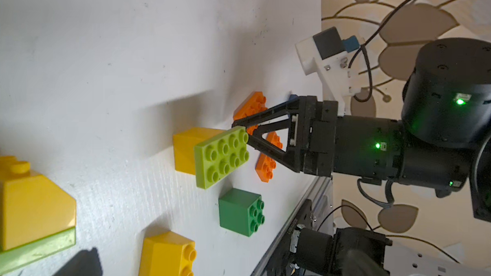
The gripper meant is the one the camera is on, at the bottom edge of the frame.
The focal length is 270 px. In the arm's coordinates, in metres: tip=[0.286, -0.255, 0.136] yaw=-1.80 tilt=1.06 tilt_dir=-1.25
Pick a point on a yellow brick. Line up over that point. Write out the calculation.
Yellow brick: at (28, 208)
Spot straight below the gripper: (82, 213)
Offset right in the picture ~ -0.026 m
Offset up in the picture ~ 0.009 m
Picture right, in the arm's axes = (cos(yaw), sin(yaw)) = (cos(-1.80), sin(-1.80)) = (-0.227, -0.974)
Picture up, in the arm's axes = (-sin(yaw), cos(yaw)) = (0.974, -0.227)
Move = offset right * picture right + offset up * picture up = -0.026 * (-0.227, -0.974) + 0.009 * (0.974, -0.227) = (0.015, 0.023) m
Goal = tip + move = (0.286, -0.255) + (0.015, 0.023) = (0.301, -0.232) m
Distance to move = sqrt(0.015**2 + 0.023**2) = 0.027 m
Already lined up (within 0.02 m)? 0.027 >= 0.02, so no
